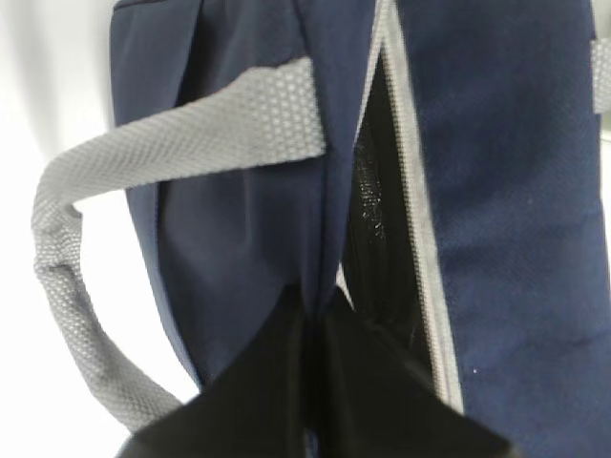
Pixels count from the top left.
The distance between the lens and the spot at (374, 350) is 9 cm.
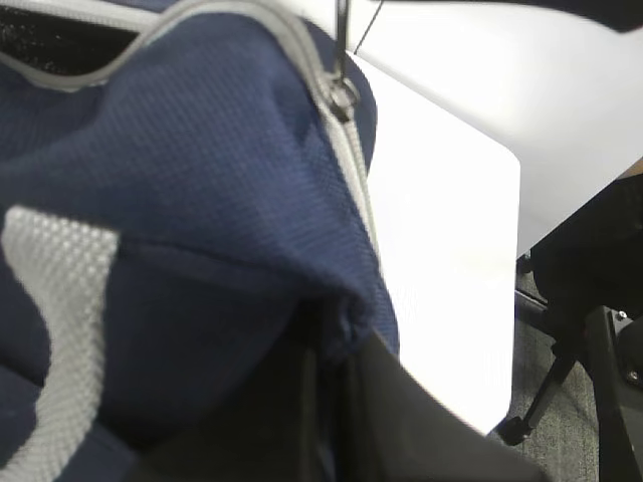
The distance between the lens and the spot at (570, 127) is 65 cm.
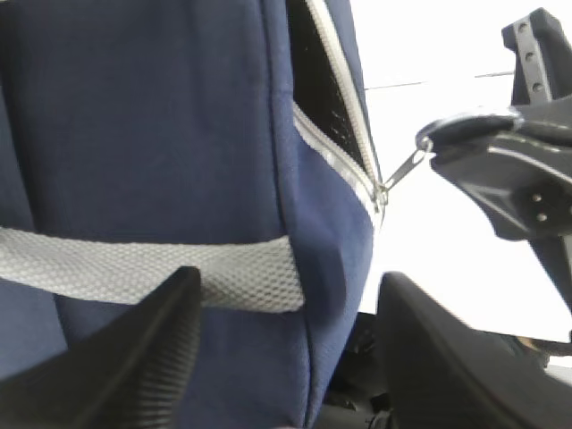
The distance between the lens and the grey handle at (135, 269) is 12 cm.
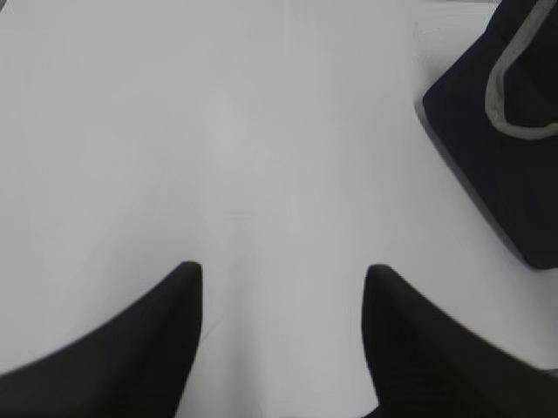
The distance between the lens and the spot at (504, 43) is 38 cm.
